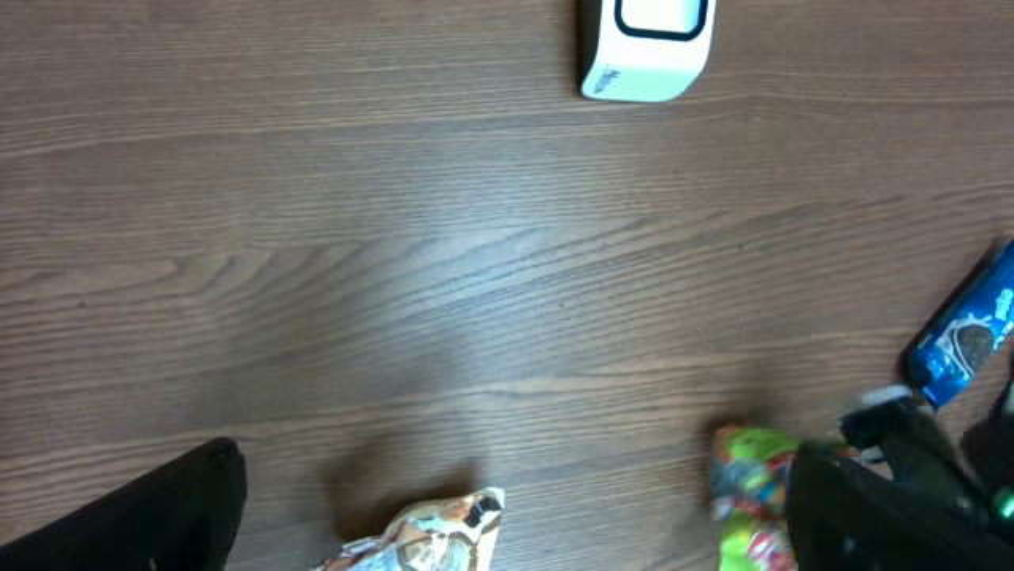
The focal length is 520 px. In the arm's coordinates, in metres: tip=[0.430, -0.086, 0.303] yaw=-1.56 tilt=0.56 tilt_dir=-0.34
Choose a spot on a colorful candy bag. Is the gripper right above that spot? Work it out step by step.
Colorful candy bag: at (438, 538)
Going straight down, the gripper lands at: (423, 355)
Error right in the picture ≈ 0.009 m
Error up in the picture ≈ -0.118 m
Picture right, in the arm's axes = (cos(yaw), sin(yaw)) = (cos(-1.56), sin(-1.56)) = (0.011, -1.000)
Picture up, in the arm's axes = (-sin(yaw), cos(yaw)) = (1.000, 0.011)
Move = error right * picture right + error up * picture up = 0.009 * (0.011, -1.000) + (-0.118) * (1.000, 0.011) = (-0.118, -0.010) m
Target = tip + move = (0.430, -0.086) + (-0.118, -0.010) = (0.312, -0.096) m
Distance to move = sqrt((-0.118)^2 + (-0.010)^2) = 0.118 m
Lined up (within 0.02 m)? 0.118 >= 0.02, so no
